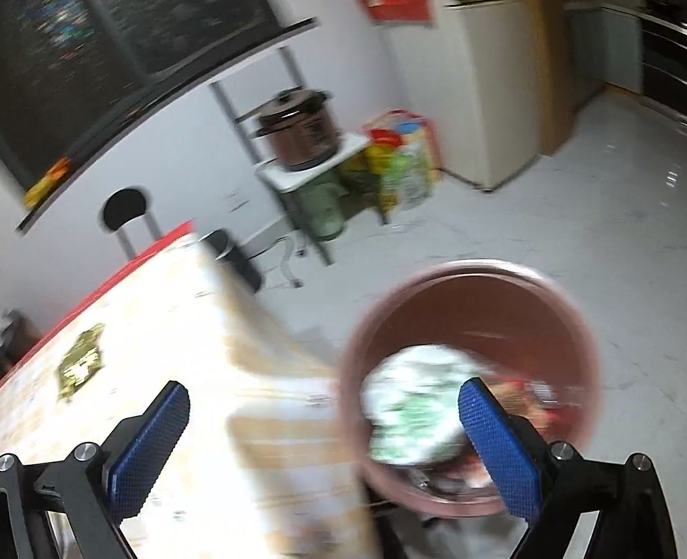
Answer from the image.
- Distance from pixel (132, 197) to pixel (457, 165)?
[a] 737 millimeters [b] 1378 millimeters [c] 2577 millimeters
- b
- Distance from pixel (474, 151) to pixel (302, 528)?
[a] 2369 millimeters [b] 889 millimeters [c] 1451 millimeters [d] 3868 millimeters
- c
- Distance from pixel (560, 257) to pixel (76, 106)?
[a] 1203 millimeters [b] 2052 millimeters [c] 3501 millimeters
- b
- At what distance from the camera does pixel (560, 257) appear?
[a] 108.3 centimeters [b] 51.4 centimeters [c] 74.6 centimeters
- a
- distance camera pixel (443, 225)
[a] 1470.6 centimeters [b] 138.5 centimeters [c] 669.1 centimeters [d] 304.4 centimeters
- b
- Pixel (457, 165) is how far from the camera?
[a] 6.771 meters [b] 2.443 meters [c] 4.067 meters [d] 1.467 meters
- d
